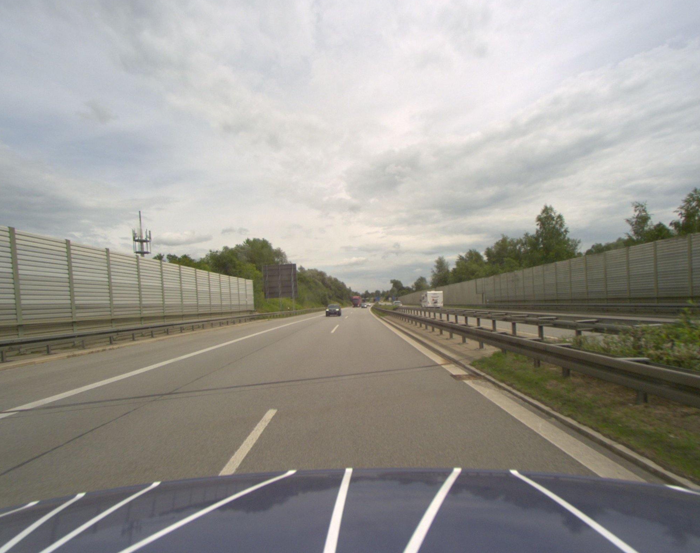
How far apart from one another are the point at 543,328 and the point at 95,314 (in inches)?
652

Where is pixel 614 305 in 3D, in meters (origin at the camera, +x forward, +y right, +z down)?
(23.23, 19.25, 2.21)

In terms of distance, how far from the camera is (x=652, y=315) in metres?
19.9

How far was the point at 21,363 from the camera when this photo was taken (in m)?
9.41

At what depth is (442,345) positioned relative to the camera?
10.7 meters

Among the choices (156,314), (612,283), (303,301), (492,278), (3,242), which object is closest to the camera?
(3,242)

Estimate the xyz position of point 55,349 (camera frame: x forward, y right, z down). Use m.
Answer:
(11.52, -10.83, 2.71)

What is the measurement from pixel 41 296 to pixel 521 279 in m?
39.7

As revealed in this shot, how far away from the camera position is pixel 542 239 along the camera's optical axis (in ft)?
150

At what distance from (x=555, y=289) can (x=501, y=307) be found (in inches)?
470

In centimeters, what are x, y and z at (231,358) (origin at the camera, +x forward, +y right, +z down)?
(977, -371, 258)

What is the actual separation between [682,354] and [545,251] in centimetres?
4814

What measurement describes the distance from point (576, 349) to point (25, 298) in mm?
16852

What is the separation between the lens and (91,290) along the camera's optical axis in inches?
531

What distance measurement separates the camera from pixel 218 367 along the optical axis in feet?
27.7

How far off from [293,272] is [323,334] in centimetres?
4069

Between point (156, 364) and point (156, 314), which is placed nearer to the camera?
point (156, 364)

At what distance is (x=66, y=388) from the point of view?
662 cm

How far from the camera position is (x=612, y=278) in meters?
23.5

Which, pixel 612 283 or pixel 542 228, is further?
pixel 542 228

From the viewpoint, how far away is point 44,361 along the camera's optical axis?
9.70 m

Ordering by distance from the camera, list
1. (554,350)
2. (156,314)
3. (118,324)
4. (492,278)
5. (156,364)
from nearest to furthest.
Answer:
(554,350) → (156,364) → (118,324) → (156,314) → (492,278)
